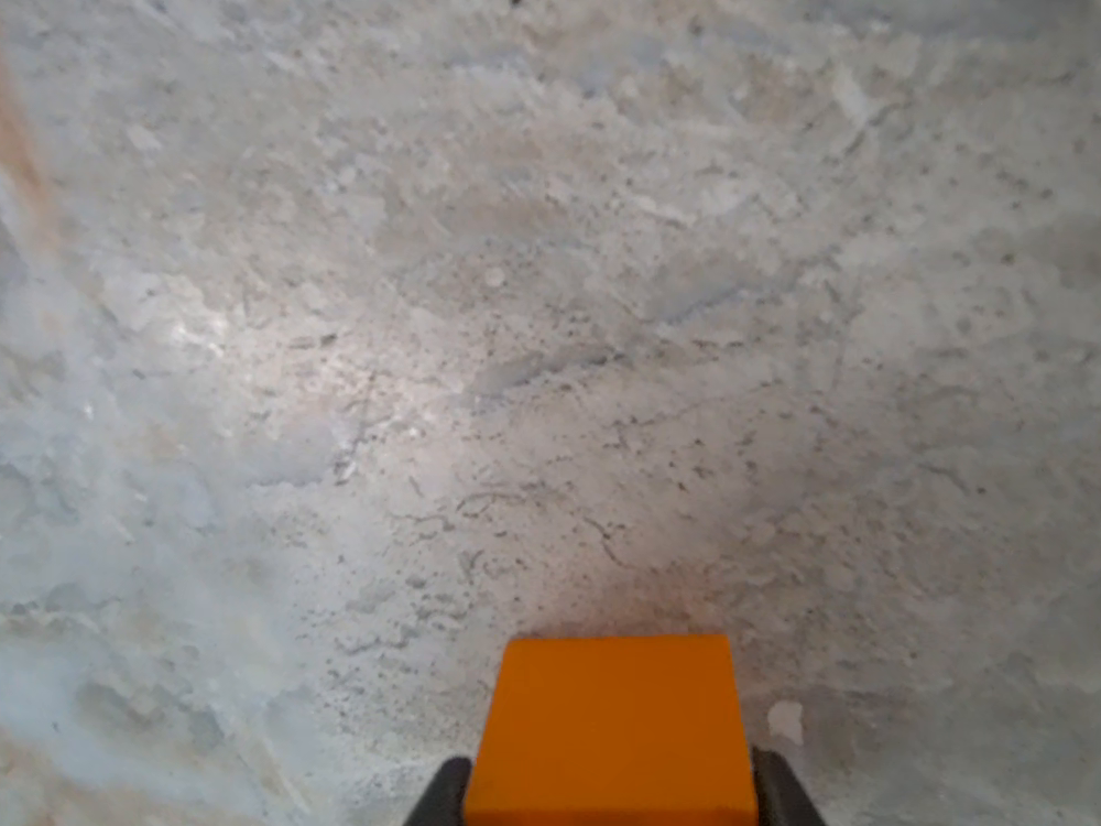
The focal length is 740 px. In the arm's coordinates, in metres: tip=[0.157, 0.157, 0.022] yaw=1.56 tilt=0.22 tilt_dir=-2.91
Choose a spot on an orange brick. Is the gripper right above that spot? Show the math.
Orange brick: at (613, 729)
Where the gripper would land: (607, 790)
Offset right in the image ~ 0.001 m
Offset up in the image ~ 0.011 m
Image right, in the arm's axes = (cos(yaw), sin(yaw)) = (cos(1.56), sin(1.56)) = (0.011, 1.000)
Image up, in the arm's axes = (-sin(yaw), cos(yaw)) = (-1.000, 0.011)
Move = offset right * image right + offset up * image up = 0.001 * (0.011, 1.000) + 0.011 * (-1.000, 0.011) = (-0.011, 0.001) m
Target = tip + move = (0.157, 0.157) + (-0.011, 0.001) = (0.146, 0.158) m
Distance to move = sqrt((-0.011)**2 + 0.001**2) = 0.011 m
Lined up (within 0.02 m)? 0.011 < 0.02, so yes
